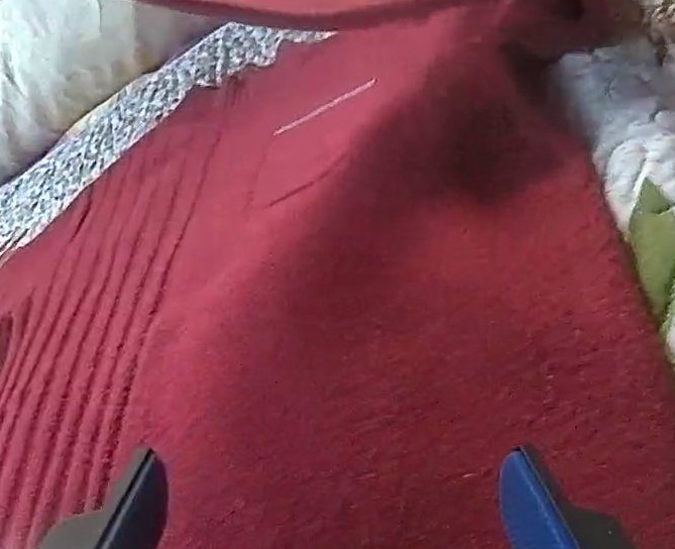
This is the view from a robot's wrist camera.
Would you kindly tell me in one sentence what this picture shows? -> The picture shows a close view of a red, woolly-looking garment spread over pale fabric, with two gripper fingers at the bottom edge.
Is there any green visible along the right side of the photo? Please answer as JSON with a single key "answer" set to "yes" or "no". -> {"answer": "yes"}
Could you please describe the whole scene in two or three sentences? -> A dark red knitted or woolly piece of fabric, which looks like a garment, fills most of the view, with ribbed lines running down its left side and a thin pale line near the top. Around its edges are a speckled grey-and-white strip, some whitish quilted-looking fabric and a patch of green on the right. The tips of two gripper fingers, one dark and one with a blue face, reach in from the bottom corners.
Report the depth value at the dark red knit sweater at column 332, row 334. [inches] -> Depth: 9.5 inches.
